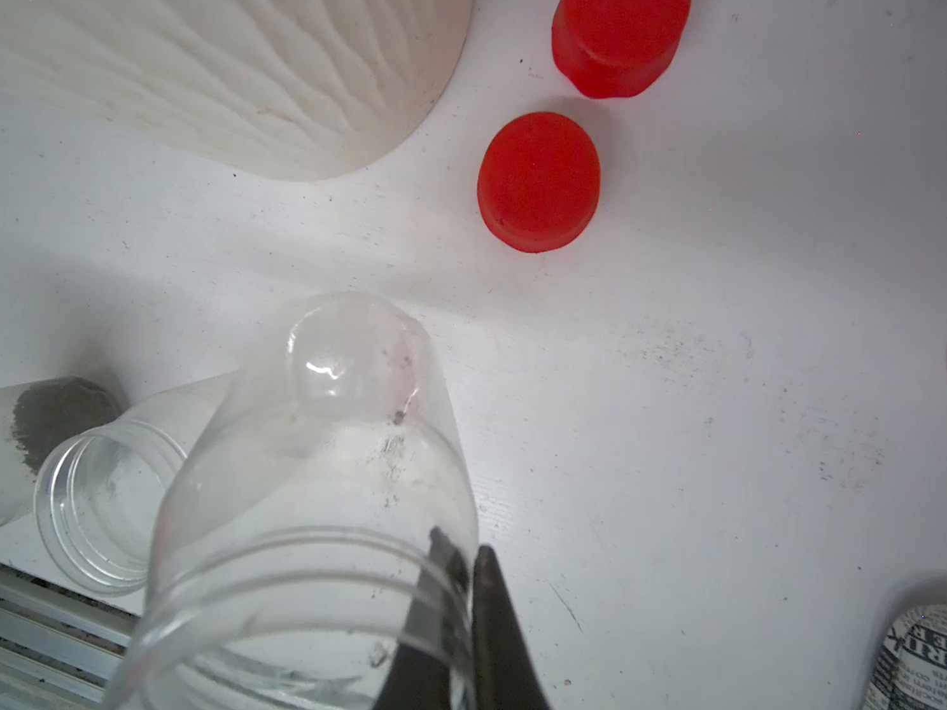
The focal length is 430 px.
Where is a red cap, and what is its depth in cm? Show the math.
Location: (624, 6)
Edges: (553, 22), (685, 22)
Size in the image = 685 - 553 = 132 px
True size: about 6.7 cm
Depth = focal length * true size / size in the image = 430 * 6.7 / 132 = 21.8 cm
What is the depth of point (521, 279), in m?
0.27
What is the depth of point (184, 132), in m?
0.17
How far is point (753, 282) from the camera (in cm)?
25.1
